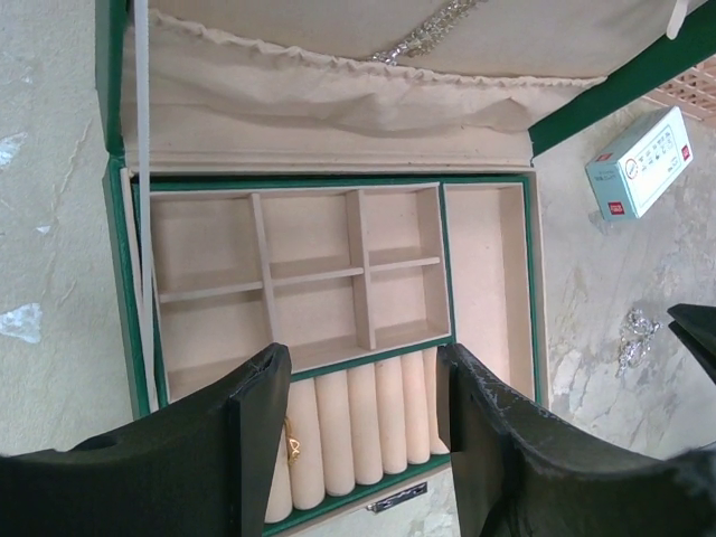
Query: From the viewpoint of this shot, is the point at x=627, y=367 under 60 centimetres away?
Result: yes
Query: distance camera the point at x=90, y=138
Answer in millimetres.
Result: approximately 230 millimetres
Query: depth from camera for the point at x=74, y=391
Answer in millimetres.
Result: approximately 228 millimetres
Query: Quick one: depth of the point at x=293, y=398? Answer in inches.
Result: approximately 8.7 inches
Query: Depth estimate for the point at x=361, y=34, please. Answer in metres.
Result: approximately 0.168 metres
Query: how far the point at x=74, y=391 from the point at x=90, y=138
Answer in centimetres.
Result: approximately 11.6 centimetres
